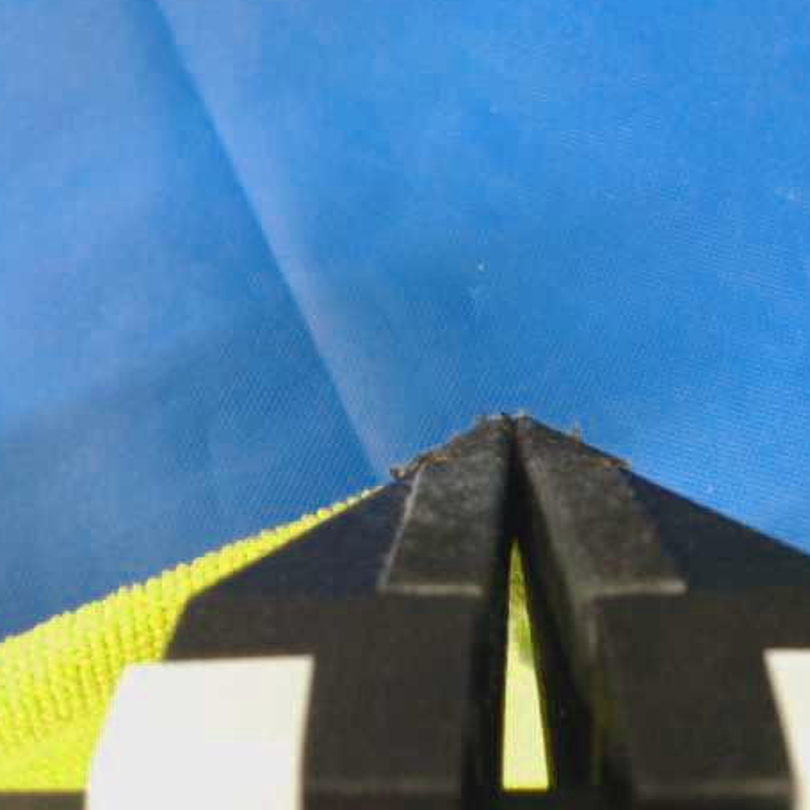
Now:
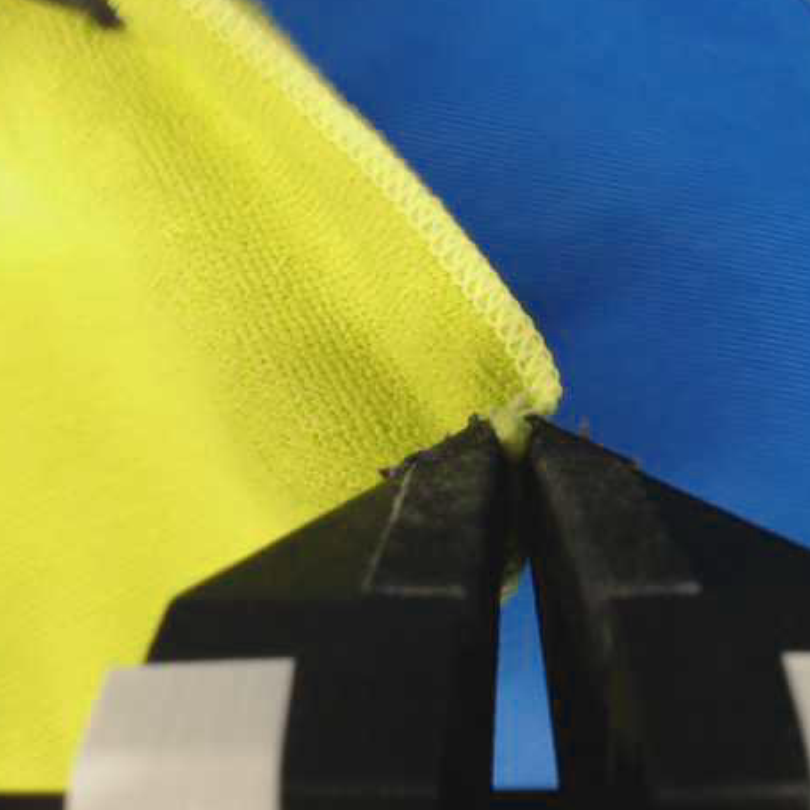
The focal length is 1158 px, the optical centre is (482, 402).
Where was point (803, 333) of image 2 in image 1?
out of view
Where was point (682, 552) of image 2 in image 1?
on the gripper
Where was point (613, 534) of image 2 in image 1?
on the gripper
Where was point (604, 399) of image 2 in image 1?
out of view
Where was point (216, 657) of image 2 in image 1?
on the gripper
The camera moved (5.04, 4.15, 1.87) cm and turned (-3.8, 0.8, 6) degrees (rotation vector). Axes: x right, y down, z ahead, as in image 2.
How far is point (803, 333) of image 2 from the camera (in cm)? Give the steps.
In image 1: out of view, so can't triangulate
Depth by eye ~ 24.8 cm
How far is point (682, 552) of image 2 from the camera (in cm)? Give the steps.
In image 1: it moves with the camera, so can't triangulate
Depth by eye ~ 9.3 cm
